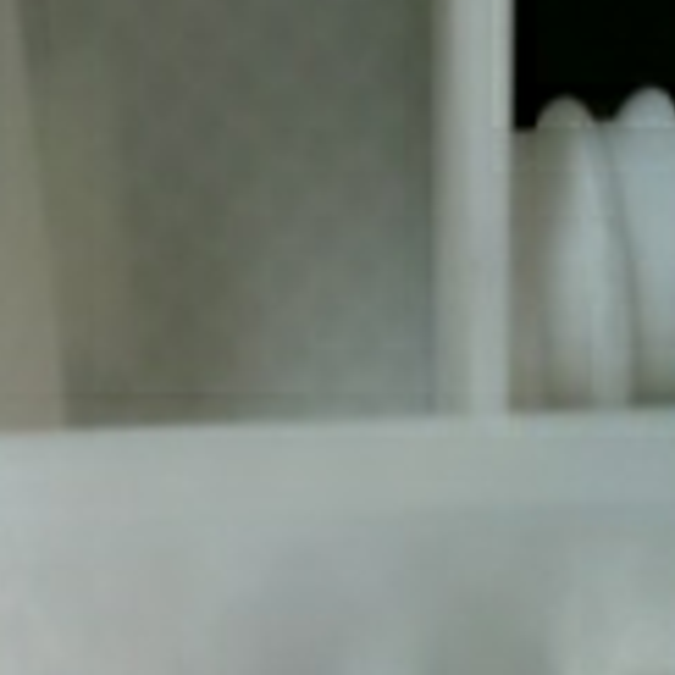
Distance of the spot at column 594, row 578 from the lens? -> 0.070 m
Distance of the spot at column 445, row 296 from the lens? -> 0.115 m
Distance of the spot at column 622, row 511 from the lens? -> 0.069 m
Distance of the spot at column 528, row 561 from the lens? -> 0.070 m
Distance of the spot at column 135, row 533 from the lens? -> 0.069 m
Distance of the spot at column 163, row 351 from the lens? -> 0.134 m
